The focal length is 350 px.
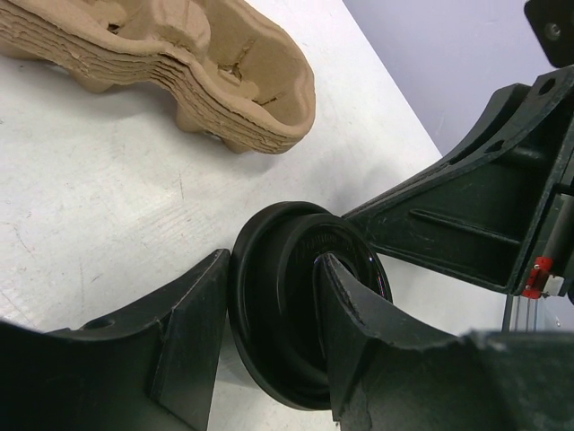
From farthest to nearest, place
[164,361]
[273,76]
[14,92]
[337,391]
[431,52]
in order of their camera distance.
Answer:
1. [431,52]
2. [273,76]
3. [14,92]
4. [337,391]
5. [164,361]

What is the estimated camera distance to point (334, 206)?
31.8cm

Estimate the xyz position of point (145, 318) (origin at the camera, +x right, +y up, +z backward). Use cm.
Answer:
(-3.1, -2.2, -7.9)

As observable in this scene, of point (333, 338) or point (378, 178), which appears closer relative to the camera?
point (333, 338)

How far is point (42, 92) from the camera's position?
0.624 ft

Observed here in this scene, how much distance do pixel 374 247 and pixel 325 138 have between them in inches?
7.69

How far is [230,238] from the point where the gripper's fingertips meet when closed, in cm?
9.5

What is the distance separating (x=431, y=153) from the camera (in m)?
0.49

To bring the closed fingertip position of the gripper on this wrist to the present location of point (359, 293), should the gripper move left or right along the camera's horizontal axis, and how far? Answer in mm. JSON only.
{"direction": "right", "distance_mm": 25}

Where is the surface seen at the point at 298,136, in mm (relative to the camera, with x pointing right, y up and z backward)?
(8, 54, -227)

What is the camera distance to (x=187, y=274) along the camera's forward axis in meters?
0.11

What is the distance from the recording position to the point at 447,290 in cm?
40.5

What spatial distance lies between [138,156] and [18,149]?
0.06 m

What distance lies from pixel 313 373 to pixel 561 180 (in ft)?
0.42

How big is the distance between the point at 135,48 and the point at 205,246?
11.7cm

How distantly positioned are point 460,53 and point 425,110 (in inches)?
4.02

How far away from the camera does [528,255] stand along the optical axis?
150mm

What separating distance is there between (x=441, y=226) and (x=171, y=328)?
0.431 feet

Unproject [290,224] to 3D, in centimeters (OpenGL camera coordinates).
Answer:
(0.2, -0.2, -13.4)

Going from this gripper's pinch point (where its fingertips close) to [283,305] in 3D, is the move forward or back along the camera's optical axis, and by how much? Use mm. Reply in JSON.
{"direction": "back", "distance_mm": 30}

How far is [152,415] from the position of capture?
0.236ft

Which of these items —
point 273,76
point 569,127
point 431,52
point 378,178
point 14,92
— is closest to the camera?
point 569,127

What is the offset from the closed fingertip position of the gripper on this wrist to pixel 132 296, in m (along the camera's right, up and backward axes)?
(-0.077, -0.024, -0.038)

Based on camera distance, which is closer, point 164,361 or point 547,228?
point 164,361

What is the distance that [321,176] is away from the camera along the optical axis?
32.1 cm

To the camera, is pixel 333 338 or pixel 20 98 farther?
pixel 20 98

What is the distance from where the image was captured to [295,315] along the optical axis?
0.12 m
